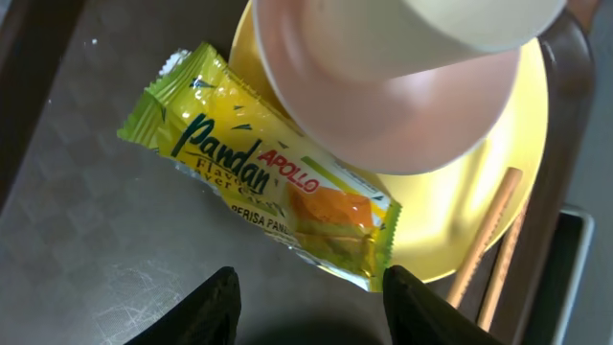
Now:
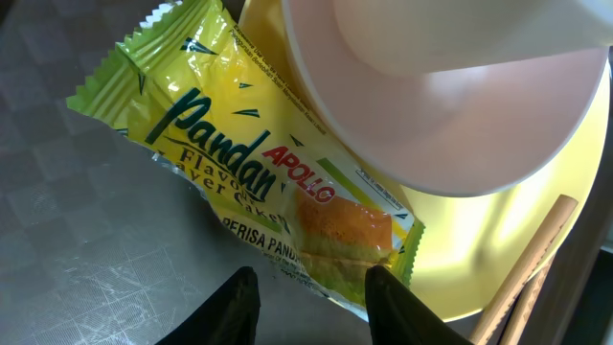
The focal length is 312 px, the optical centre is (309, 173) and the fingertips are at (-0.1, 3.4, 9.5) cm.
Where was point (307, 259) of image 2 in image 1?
[301, 237]
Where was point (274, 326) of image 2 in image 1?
[281, 301]
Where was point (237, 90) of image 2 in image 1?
[232, 111]
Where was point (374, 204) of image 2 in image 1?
[353, 190]
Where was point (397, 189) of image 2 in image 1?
[372, 176]
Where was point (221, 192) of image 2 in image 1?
[228, 187]
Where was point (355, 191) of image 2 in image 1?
[336, 180]
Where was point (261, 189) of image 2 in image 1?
[259, 185]
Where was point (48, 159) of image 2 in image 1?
[94, 178]
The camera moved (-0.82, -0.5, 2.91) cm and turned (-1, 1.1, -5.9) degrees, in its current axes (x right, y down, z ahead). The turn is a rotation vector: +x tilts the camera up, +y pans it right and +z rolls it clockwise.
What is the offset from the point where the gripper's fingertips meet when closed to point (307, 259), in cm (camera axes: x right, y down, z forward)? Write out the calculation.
In image 1: (301, 237)
Lens distortion: small
With the camera's turn undone = (301, 237) rotated by (1, -1.1, 5.9) degrees = (289, 230)
Parallax in y = 230 - 259 = -29 px
Pixels from centre = 230 - 173 = 57 px
Depth = (focal length * move down - pixels from centre * move ahead) / parallax = (312 * (-0.5) - 57 * 2.91) / (-29) = (-156 - 165.87) / (-29) = -321.87 / (-29) = 11.1 cm
Right of the camera = (x - centre x) * depth / focal length = (307 - 309) * 11.1 / 312 = -0.1 cm
Down from the camera = (y - centre y) * depth / focal length = (259 - 173) * 11.1 / 312 = 3.1 cm
From the fingertips = (right, down, depth) - fingertips = (-0.1, 3.1, 11.1) - (-0.1, 3.4, 9.5) = (0.0, -0.3, 1.6) cm
Between the fingers? no
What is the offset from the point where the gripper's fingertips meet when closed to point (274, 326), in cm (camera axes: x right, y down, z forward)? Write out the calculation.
In image 1: (281, 301)
Lens distortion: small
With the camera's turn undone = (281, 301) rotated by (1, -1.1, 5.9) degrees = (262, 291)
Parallax in y = 291 - 326 = -35 px
Pixels from centre = 291 - 173 = 118 px
Depth = (focal length * move down - pixels from centre * move ahead) / parallax = (312 * (-0.5) - 118 * 2.91) / (-35) = (-156 - 343.38) / (-35) = -499.38 / (-35) = 14.3 cm
Right of the camera = (x - centre x) * depth / focal length = (274 - 309) * 14.3 / 312 = -1.6 cm
Down from the camera = (y - centre y) * depth / focal length = (326 - 173) * 14.3 / 312 = 7.0 cm
From the fingertips = (right, down, depth) - fingertips = (-1.6, 7.0, 14.3) - (-0.1, 3.4, 9.5) = (-1.5, 3.6, 4.8) cm
Between the fingers? no
